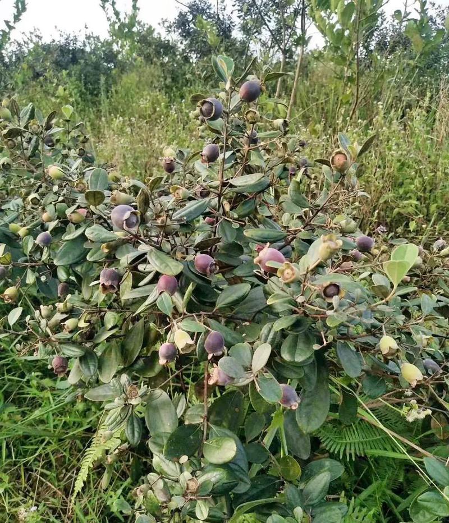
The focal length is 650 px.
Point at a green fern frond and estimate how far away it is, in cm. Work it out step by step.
Position in the image: (354, 439)
Endpoints: (318, 436), (393, 443)
Size in the image = √((393 − 318)² + (443 − 436)²) = 75 px
Real size ≈ 5.8 cm
Distance from the camera = focal length × real size ÷ size in the image = 650 × 5.8 ÷ 75 = 50.3 cm
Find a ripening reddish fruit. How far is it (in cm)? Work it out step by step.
Position in the image: (269, 257)
Endpoints: (254, 262), (283, 254)
Size in the image = √((283 − 254)² + (262 − 254)²) = 30 px
Real size ≈ 1.6 cm
Distance from the camera = focal length × real size ÷ size in the image = 650 × 1.6 ÷ 30 = 34.7 cm
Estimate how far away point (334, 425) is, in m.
0.51
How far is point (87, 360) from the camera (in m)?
0.41
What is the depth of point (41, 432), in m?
0.57
